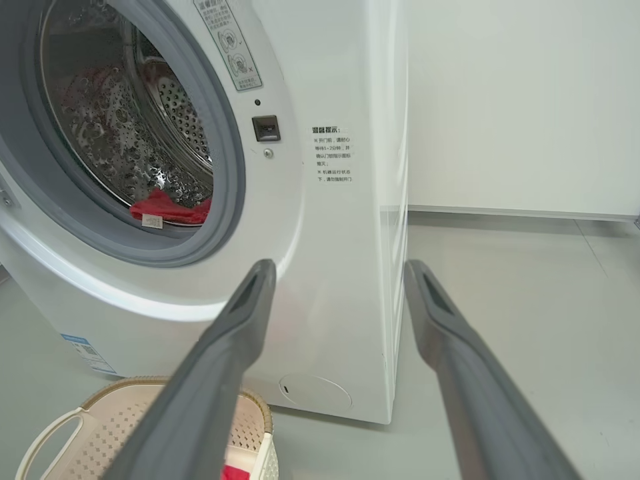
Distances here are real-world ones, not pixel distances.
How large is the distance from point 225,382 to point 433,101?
80.8 centimetres

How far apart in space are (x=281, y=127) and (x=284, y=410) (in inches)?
17.76

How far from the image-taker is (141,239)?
1.389 ft

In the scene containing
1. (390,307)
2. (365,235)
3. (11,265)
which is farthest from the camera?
(11,265)

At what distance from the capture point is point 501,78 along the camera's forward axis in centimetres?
68.4

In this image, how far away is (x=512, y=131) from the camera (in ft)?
2.381

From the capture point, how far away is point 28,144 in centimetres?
40.1

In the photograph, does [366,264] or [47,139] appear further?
[47,139]

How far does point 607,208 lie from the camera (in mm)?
737

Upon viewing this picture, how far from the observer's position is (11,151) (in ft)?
1.254

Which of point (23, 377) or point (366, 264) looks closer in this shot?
point (366, 264)

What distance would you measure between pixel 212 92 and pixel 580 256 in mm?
852

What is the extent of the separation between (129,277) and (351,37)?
395 mm

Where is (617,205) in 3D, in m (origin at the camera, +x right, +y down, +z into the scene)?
(0.687, -0.082, 0.727)

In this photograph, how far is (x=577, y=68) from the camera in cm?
63.2

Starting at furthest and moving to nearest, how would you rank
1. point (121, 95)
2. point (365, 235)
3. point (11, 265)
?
1. point (121, 95)
2. point (11, 265)
3. point (365, 235)

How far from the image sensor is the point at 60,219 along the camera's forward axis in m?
0.416

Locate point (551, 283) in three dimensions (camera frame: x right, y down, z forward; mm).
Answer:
(498, 93, 679)

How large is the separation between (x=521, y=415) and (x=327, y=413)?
0.483 metres

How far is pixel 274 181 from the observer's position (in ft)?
1.009

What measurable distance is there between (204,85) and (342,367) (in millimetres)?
340

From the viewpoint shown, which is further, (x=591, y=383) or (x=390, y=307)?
(x=591, y=383)

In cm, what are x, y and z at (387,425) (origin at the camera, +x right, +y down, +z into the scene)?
(10.4, 28.5, 47.8)
